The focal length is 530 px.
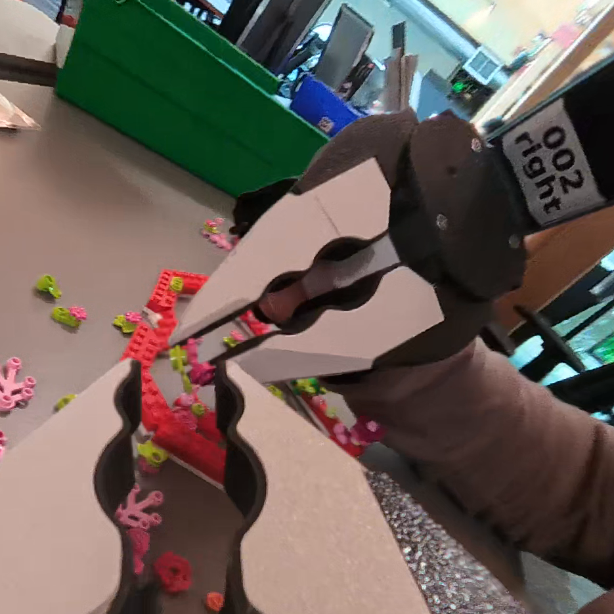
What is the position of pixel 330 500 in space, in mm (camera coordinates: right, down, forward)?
(4, 33, 87)

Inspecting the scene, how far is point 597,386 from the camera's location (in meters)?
1.093

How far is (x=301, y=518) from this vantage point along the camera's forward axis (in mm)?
82

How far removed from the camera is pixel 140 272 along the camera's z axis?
14.06 inches

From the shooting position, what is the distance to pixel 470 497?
0.390 meters

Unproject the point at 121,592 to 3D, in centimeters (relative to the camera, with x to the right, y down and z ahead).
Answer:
(-2.4, 3.9, 6.2)

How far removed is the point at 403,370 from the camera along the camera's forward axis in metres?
0.330

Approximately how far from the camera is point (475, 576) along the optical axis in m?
0.077

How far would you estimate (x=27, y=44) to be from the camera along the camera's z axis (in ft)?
1.869

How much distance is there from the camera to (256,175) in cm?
62.5

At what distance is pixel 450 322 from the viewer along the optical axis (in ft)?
0.716
